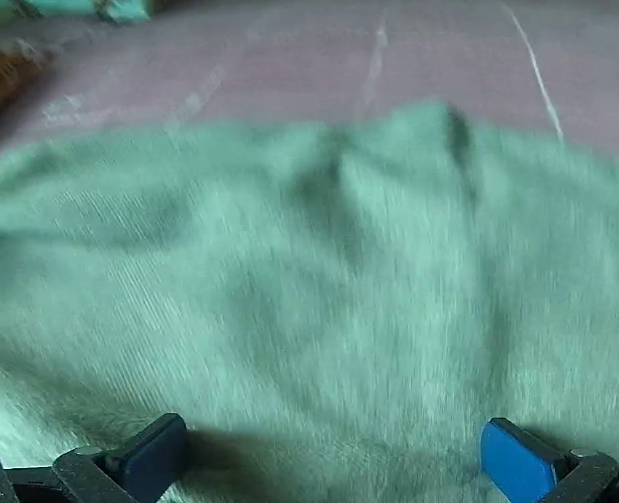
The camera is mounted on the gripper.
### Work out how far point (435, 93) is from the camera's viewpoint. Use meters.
0.39 m from the camera.

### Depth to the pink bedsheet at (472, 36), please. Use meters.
I'd say 0.50 m.

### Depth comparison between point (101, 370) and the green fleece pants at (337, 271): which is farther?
The green fleece pants at (337, 271), by depth.

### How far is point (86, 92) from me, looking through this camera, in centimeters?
I'd estimate 51 cm.

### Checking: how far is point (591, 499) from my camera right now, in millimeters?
The camera is 72 mm from point (591, 499).

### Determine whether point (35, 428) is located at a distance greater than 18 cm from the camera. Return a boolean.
false

